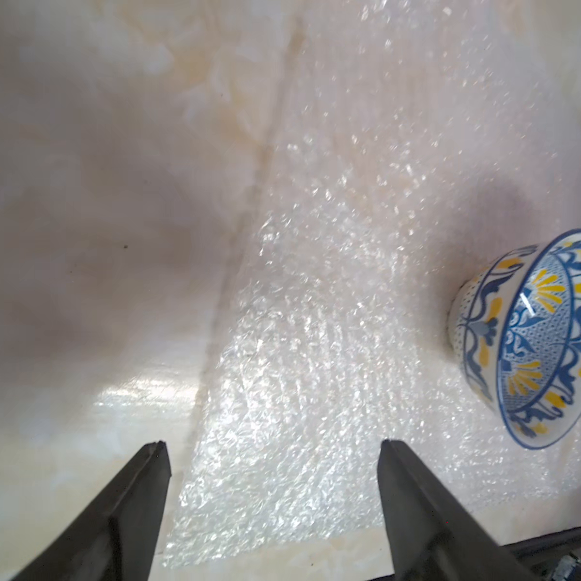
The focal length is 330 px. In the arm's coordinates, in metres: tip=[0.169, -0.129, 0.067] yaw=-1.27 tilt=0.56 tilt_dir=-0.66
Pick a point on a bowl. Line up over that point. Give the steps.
Bowl: at (533, 313)
Spot straight below the gripper: (209, 383)
Error right in the image ≈ 0.230 m
Error up in the image ≈ 0.007 m
Image right, in the arm's axes = (cos(yaw), sin(yaw)) = (cos(-1.27), sin(-1.27)) = (0.296, -0.955)
Image up, in the arm's axes = (-sin(yaw), cos(yaw)) = (0.955, 0.296)
Move = error right × image right + error up × image up = 0.230 × (0.296, -0.955) + 0.007 × (0.955, 0.296) = (0.075, -0.218) m
New position = tip + move = (0.169, -0.129) + (0.075, -0.218) = (0.244, -0.347) m
Distance to move = √(0.075² + (-0.218)²) = 0.231 m
Lined up already (within 0.02 m)? 0.231 ≥ 0.02, so no
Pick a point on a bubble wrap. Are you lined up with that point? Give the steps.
Bubble wrap: at (436, 162)
Spot straight below the gripper: (209, 383)
Error right in the image ≈ 0.136 m
Error up in the image ≈ 0.098 m
Image right, in the arm's axes = (cos(yaw), sin(yaw)) = (cos(-1.27), sin(-1.27)) = (0.296, -0.955)
Image up, in the arm's axes = (-sin(yaw), cos(yaw)) = (0.955, 0.296)
Move = error right × image right + error up × image up = 0.136 × (0.296, -0.955) + 0.098 × (0.955, 0.296) = (0.134, -0.101) m
New position = tip + move = (0.169, -0.129) + (0.134, -0.101) = (0.303, -0.230) m
Distance to move = √(0.134² + (-0.101)²) = 0.168 m
Lined up (within 0.02 m)? 0.168 ≥ 0.02, so no
